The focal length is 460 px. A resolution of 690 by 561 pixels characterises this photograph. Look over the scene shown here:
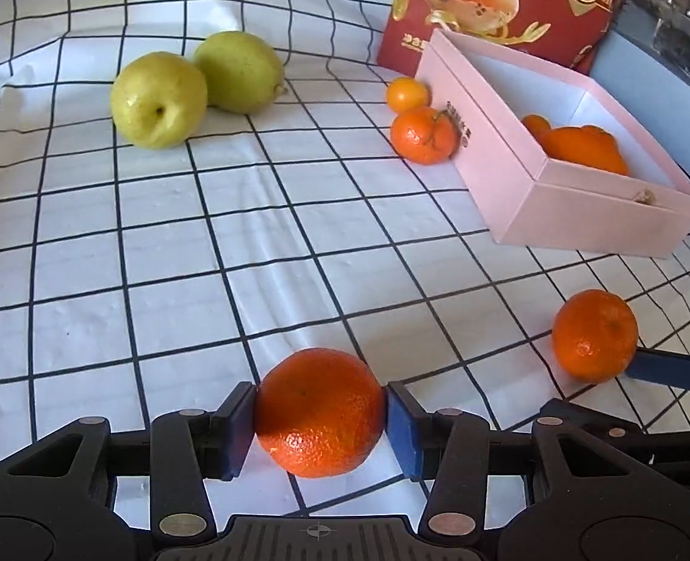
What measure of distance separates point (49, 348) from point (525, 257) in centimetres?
26.8

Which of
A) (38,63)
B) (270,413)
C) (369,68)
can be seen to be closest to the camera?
(270,413)

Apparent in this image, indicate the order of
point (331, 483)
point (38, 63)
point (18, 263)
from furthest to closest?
point (38, 63) → point (18, 263) → point (331, 483)

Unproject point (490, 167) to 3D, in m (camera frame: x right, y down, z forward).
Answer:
(0.094, -0.072, 0.278)

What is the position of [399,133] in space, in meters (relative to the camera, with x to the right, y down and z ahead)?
(0.038, -0.099, 0.296)

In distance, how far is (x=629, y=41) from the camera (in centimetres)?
40.9

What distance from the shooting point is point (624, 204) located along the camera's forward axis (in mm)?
263

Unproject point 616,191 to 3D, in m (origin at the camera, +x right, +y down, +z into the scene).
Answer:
(0.176, -0.057, 0.255)

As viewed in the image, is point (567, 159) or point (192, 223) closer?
point (192, 223)

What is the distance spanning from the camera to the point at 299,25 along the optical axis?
0.351m

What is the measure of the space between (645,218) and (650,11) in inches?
14.78

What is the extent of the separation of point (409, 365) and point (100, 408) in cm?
13.3

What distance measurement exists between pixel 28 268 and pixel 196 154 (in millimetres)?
126

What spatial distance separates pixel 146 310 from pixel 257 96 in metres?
0.169

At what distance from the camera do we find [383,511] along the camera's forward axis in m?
0.157

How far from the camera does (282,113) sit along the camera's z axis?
0.319m

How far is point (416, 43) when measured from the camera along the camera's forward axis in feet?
1.289

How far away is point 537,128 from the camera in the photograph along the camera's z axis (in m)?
0.366

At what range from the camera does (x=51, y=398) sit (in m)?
0.150

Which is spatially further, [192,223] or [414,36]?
[414,36]

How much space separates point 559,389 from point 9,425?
0.254 metres

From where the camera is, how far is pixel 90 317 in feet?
0.586

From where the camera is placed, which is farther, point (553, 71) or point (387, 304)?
point (553, 71)
